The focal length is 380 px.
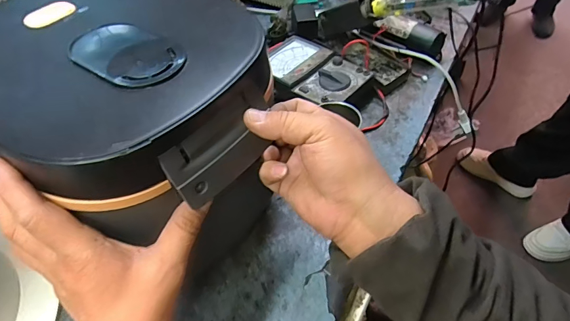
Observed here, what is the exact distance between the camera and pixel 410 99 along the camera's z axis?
609 mm

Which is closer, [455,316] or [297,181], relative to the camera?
[455,316]

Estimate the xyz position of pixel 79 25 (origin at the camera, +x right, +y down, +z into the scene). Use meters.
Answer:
(-0.187, -0.122, 0.349)

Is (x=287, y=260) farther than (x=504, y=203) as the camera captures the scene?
No

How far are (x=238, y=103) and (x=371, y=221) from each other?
13.6 centimetres

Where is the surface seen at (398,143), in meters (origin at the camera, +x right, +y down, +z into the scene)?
(0.160, -0.024, 0.541)

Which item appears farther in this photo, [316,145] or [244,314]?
[244,314]

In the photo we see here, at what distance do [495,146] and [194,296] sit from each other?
1.69 metres

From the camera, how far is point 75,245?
0.26 metres

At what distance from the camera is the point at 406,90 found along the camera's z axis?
618mm

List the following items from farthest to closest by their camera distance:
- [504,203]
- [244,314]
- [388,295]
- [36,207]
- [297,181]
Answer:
[504,203], [244,314], [297,181], [388,295], [36,207]

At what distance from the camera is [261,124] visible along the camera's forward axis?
11.78 inches

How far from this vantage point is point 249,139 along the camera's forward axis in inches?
12.47

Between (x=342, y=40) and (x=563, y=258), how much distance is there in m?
1.12

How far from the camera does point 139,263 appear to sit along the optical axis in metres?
0.28

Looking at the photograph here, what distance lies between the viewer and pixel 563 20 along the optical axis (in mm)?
2208

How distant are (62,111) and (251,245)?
25.6 centimetres

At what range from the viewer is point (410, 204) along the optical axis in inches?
11.35

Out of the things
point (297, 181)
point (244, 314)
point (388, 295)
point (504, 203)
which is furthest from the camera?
point (504, 203)

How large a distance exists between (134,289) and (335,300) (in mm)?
222

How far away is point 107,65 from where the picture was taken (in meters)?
0.30

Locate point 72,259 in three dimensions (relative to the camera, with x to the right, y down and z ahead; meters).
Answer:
(-0.145, 0.067, 0.262)

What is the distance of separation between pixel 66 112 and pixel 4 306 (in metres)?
0.25
